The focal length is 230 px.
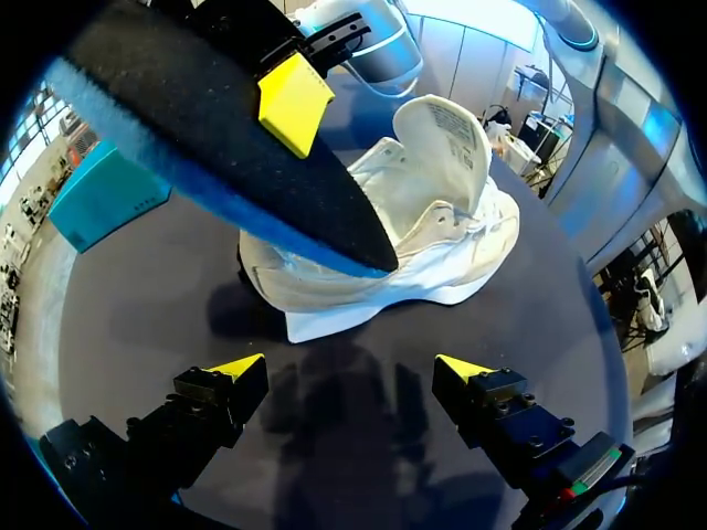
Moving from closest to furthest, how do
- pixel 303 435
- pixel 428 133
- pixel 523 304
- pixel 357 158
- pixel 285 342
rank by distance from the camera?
1. pixel 428 133
2. pixel 303 435
3. pixel 285 342
4. pixel 523 304
5. pixel 357 158

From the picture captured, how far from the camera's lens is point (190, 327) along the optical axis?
0.194m

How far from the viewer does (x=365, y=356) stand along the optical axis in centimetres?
19.1

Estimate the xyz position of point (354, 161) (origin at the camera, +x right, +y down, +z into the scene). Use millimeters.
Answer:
(4, -166, 331)

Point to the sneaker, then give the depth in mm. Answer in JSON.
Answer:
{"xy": [409, 248], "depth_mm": 133}

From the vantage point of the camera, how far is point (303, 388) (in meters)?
0.174

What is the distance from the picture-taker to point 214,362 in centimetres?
17.9

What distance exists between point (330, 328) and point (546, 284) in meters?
0.279

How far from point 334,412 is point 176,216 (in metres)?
0.335

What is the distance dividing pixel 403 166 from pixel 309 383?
19.1 centimetres

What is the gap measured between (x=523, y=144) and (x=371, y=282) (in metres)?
2.505

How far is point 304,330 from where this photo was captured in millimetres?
182

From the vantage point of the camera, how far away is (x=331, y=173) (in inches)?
3.28

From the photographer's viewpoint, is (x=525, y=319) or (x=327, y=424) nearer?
(x=327, y=424)

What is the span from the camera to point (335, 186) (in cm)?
7.8

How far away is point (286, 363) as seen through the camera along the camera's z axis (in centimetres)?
18.4

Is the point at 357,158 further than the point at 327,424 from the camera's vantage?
Yes

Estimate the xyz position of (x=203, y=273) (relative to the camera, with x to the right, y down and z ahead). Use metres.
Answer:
(-0.167, 0.003, 0.226)
